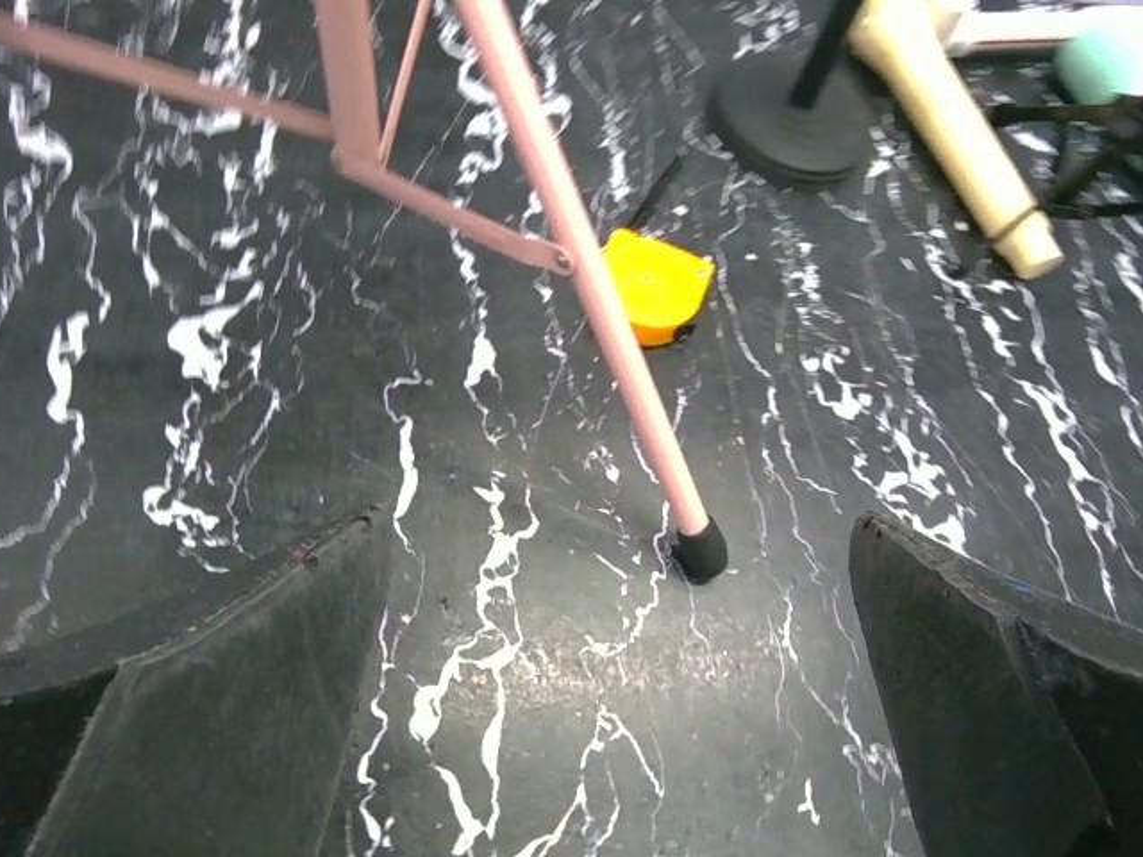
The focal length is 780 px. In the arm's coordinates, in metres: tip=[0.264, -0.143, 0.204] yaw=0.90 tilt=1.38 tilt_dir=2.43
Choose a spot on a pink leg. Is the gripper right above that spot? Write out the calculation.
Pink leg: at (536, 159)
Spot straight below the gripper: (520, 697)
Gap right in the image ≈ -0.020 m (measured in the arm's xy plane; from this camera angle, the point appears right of the landing spot)
Gap up in the image ≈ 0.143 m
Image right, in the arm's axes = (cos(yaw), sin(yaw)) = (cos(0.90), sin(0.90)) = (0.622, 0.783)
Image up, in the arm's axes = (-sin(yaw), cos(yaw)) = (-0.783, 0.622)
Move = gap right * image right + gap up * image up = -0.020 * (0.622, 0.783) + 0.143 * (-0.783, 0.622) = (-0.124, 0.073) m
New position = tip + move = (0.264, -0.143) + (-0.124, 0.073) = (0.140, -0.070) m
Length of the move = sqrt((-0.124)^2 + 0.073^2) = 0.144 m
Lined up (within 0.02 m)? 0.144 >= 0.02, so no
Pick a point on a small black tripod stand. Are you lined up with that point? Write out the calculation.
Small black tripod stand: at (1131, 116)
Spot straight below the gripper: (520, 697)
Gap right in the image ≈ 0.310 m
Gap up in the image ≈ 0.307 m
Image right, in the arm's axes = (cos(yaw), sin(yaw)) = (cos(0.90), sin(0.90)) = (0.622, 0.783)
Image up, in the arm's axes = (-sin(yaw), cos(yaw)) = (-0.783, 0.622)
Move = gap right * image right + gap up * image up = 0.310 * (0.622, 0.783) + 0.307 * (-0.783, 0.622) = (-0.048, 0.434) m
New position = tip + move = (0.264, -0.143) + (-0.048, 0.434) = (0.216, 0.291) m
Length of the move = sqrt((-0.048)^2 + 0.434^2) = 0.437 m
Lined up (within 0.02 m)? 0.437 >= 0.02, so no
